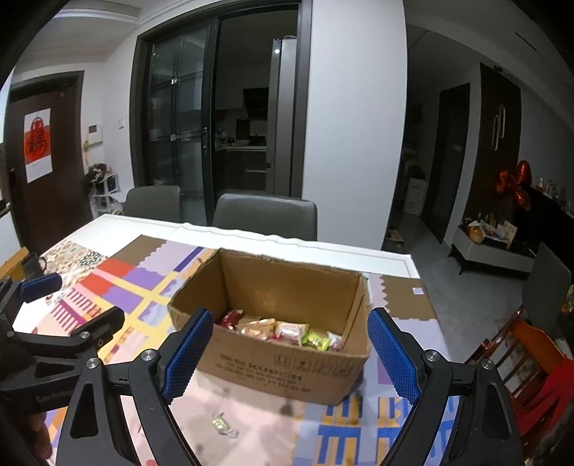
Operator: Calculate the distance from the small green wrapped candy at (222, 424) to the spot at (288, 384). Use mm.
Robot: Looks like 116 millimetres.
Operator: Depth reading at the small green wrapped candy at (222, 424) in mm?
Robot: It's roughly 218 millimetres from the lens.
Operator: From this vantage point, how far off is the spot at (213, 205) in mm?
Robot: Maybe 1688 millimetres.
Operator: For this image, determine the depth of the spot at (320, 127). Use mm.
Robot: The depth is 1172 millimetres.
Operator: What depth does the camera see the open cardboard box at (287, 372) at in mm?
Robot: I'd estimate 221 millimetres.
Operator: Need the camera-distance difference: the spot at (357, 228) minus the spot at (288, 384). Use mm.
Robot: Close to 1204 millimetres.
